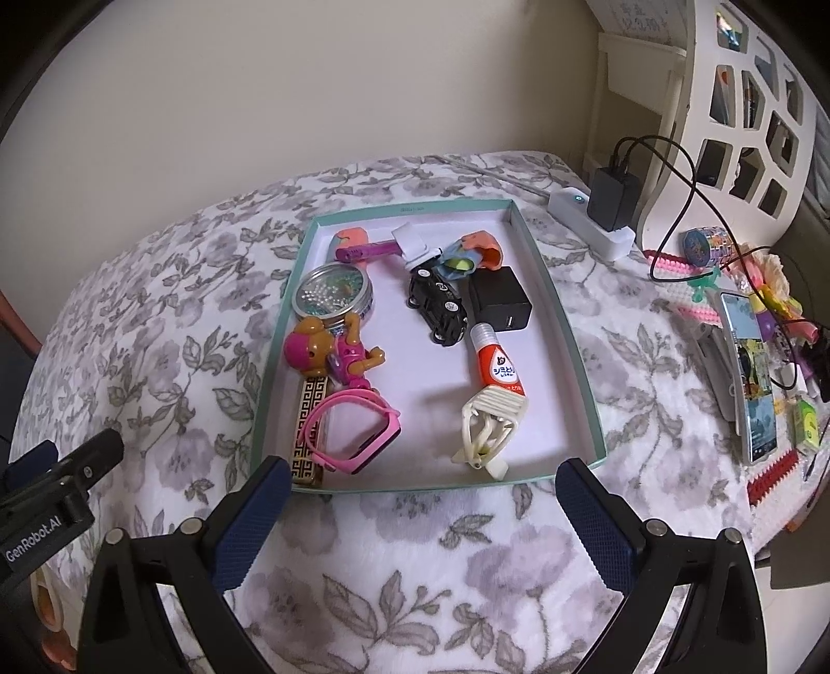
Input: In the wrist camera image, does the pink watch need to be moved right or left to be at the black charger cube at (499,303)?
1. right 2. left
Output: 1. right
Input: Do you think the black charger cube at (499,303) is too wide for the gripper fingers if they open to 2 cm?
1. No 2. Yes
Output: 2. Yes
